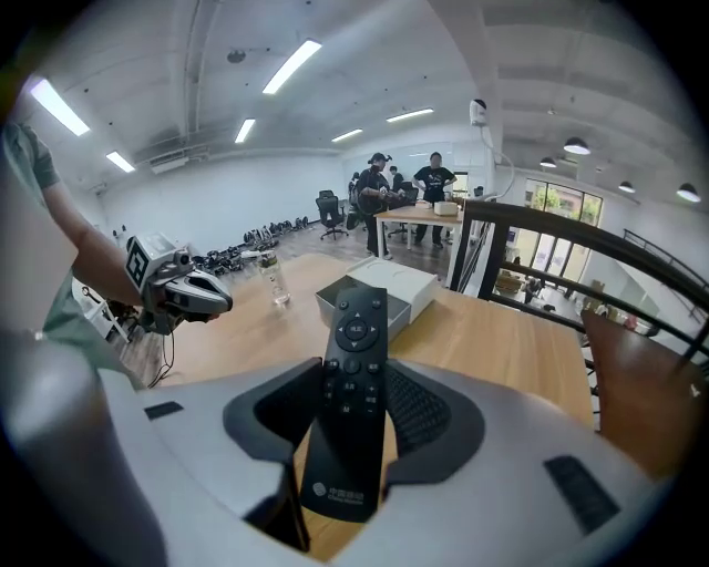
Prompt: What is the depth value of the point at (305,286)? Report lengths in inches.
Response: Looks like 24.4 inches.

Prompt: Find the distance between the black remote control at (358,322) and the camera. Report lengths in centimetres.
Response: Its depth is about 11.3 centimetres.

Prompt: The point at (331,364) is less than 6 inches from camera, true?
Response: Yes.

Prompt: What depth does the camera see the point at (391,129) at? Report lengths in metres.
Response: The point at (391,129) sits about 4.063 metres away.

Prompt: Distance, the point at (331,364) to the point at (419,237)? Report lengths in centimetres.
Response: About 342.6 centimetres apart.

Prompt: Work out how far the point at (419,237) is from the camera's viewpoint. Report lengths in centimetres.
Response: The point at (419,237) sits about 315.1 centimetres away.

